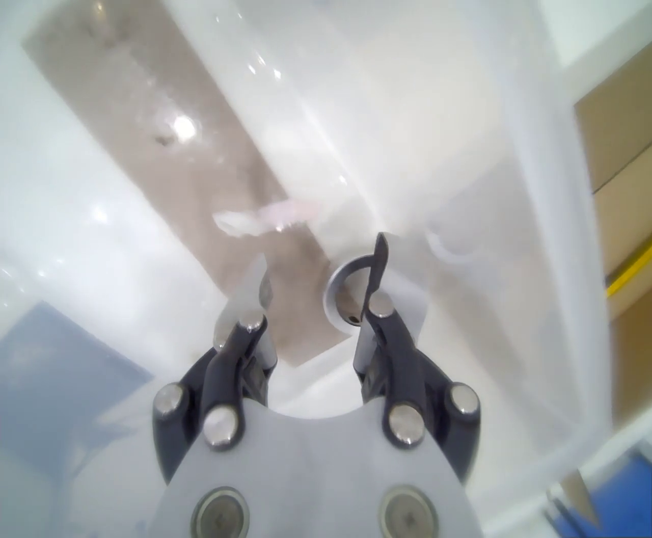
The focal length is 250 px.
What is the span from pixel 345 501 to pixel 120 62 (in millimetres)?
164

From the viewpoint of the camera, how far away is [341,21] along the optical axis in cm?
9.9

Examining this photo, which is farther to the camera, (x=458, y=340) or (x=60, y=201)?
(x=458, y=340)

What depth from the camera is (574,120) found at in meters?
0.125

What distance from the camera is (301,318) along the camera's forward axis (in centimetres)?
15.4

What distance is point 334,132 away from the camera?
11.6cm

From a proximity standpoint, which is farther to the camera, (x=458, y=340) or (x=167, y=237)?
(x=458, y=340)

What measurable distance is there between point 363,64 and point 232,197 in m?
0.086

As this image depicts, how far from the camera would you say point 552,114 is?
0.123 meters

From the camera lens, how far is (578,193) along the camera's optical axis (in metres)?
0.143

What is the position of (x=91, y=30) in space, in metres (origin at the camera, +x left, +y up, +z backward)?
(0.093, 0.094, -0.087)

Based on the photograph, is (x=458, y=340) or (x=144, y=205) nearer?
(x=144, y=205)

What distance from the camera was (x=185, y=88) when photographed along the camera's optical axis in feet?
0.332

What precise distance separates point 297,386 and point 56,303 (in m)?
0.157

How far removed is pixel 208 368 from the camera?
0.074 meters

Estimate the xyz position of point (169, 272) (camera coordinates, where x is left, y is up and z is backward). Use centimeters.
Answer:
(8.2, -0.7, -13.3)

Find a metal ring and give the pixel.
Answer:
[330,293]

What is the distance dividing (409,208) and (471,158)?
0.140 feet
